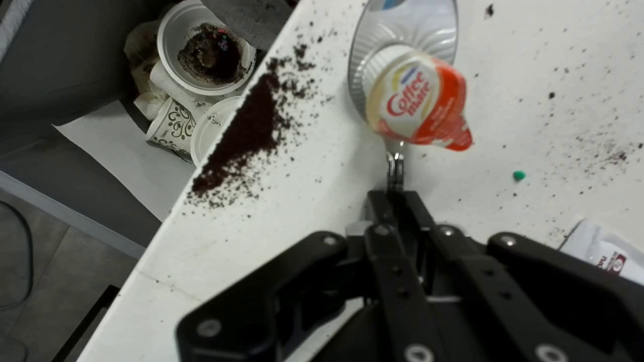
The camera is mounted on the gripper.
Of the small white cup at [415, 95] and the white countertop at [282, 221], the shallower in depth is the small white cup.
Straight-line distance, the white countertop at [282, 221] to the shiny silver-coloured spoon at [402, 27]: four inches.
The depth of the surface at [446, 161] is seven inches.
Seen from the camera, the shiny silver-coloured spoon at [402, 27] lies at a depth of six inches.
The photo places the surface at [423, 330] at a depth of three inches.
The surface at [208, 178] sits six inches from the camera.
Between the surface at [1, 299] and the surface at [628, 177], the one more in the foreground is the surface at [628, 177].
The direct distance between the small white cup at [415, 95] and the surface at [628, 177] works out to five inches.
